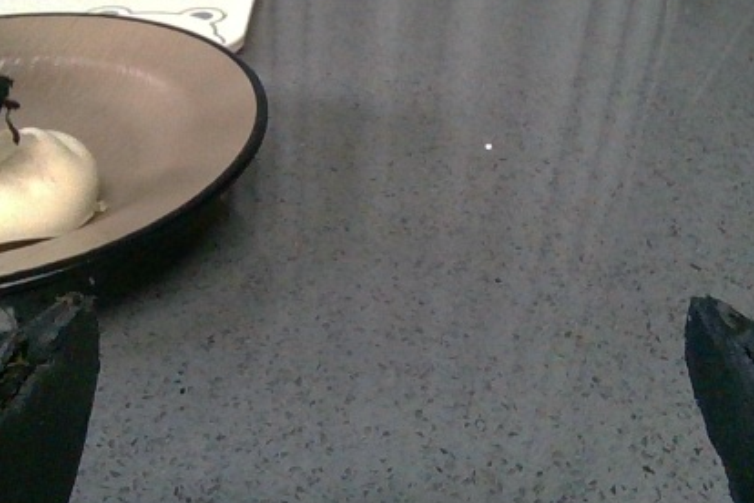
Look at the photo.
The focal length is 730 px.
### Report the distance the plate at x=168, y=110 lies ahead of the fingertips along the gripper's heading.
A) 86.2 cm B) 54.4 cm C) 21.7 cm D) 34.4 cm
C)

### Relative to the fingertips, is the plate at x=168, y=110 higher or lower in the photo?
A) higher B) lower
A)

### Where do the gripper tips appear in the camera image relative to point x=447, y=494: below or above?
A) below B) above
B)

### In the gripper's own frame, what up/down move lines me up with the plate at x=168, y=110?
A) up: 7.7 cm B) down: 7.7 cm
B)

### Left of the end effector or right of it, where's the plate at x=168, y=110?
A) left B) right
A)

